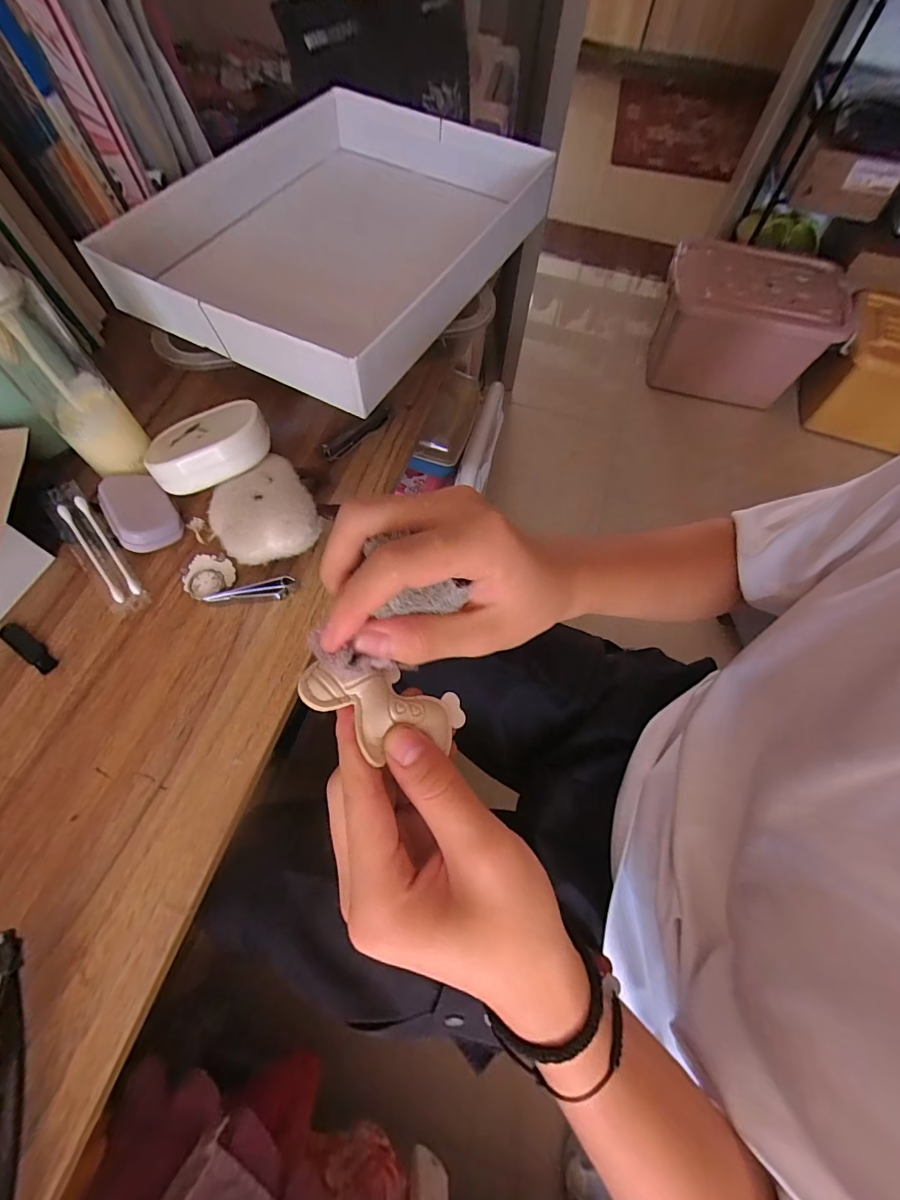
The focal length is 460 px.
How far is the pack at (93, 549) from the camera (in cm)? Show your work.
Opposite edges: (54, 488), (137, 606)
Actual size ~ 9.5 cm
Apparent size = sqrt((137 - 54)**2 + (606 - 488)**2) = 144 px
Distance = focal length * actual size / apparent size = 460 * 9.5 / 144 = 30.3 cm
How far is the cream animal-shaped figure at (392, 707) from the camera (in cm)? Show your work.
Opposite edges: (297, 689), (452, 744)
Actual size ~ 6.9 cm
Apparent size = sqrt((452 - 297)**2 + (744 - 689)**2) = 164 px
Distance = focal length * actual size / apparent size = 460 * 6.9 / 164 = 19.4 cm
